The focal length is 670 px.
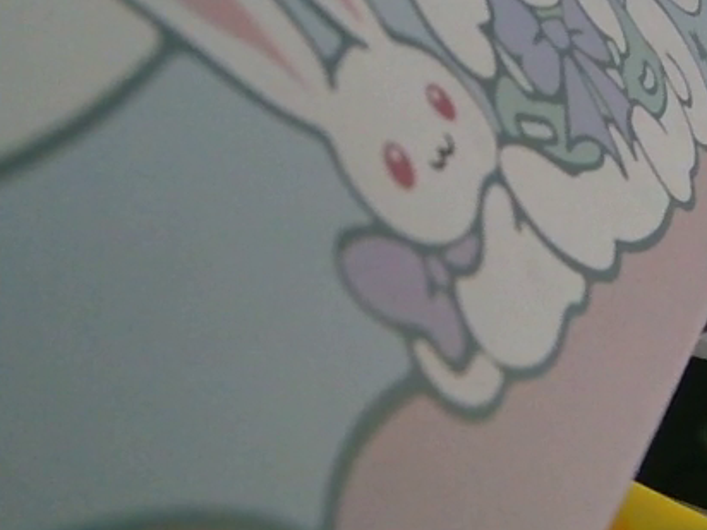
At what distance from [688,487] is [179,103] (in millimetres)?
154

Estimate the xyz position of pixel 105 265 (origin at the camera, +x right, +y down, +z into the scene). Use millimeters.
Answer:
(-15, 0, 42)

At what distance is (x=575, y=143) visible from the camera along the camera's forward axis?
7.1cm

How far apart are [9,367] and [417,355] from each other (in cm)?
2.8

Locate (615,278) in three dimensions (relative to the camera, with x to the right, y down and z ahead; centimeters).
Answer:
(2.8, 0.2, 7.0)

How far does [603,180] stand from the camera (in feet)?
0.24

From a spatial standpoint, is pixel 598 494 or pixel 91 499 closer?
pixel 91 499

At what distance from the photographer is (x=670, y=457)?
0.15 metres

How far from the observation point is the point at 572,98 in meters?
0.07

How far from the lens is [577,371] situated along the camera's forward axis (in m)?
0.06

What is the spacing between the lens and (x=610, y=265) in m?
0.07

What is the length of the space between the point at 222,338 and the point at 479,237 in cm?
2.5

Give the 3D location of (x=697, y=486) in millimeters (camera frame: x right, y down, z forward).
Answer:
(80, 52, 153)

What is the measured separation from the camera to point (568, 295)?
6.5 cm

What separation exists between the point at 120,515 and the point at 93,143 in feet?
0.07

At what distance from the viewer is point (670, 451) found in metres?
0.15

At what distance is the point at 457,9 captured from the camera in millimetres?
64

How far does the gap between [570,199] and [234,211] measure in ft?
0.12

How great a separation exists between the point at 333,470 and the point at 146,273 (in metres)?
0.02

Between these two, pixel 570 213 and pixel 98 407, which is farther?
pixel 570 213
